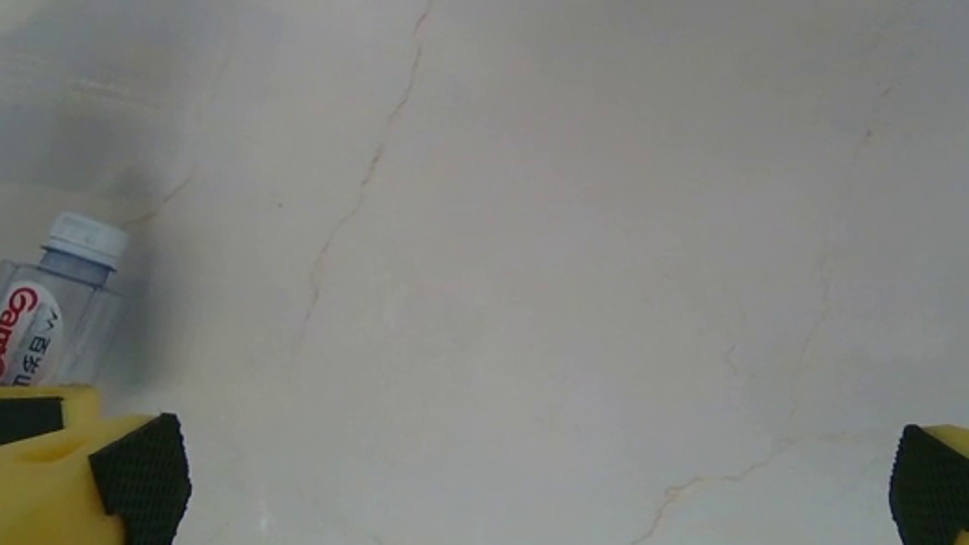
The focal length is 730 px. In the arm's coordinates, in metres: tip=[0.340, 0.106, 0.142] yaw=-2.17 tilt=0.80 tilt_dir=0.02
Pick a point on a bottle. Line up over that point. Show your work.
Bottle: pixel (39, 328)
Going straight down, the gripper lands at: (777, 379)
Gap right in the image ≈ -0.310 m
Gap up in the image ≈ 0.009 m
Image right, in the arm's axes = (cos(yaw), sin(yaw)) = (cos(-2.17), sin(-2.17)) = (-0.564, -0.826)
Image up, in the arm's axes = (-sin(yaw), cos(yaw)) = (0.826, -0.564)
Move = gap right × image right + gap up × image up = -0.310 × (-0.564, -0.826) + 0.009 × (0.826, -0.564) = (0.182, 0.251) m
Goal = tip + move = (0.340, 0.106) + (0.182, 0.251) = (0.522, 0.357) m
Distance to move = √(0.182² + 0.251²) = 0.310 m
Already lined up (within 0.02 m)? 0.310 ≥ 0.02, so no
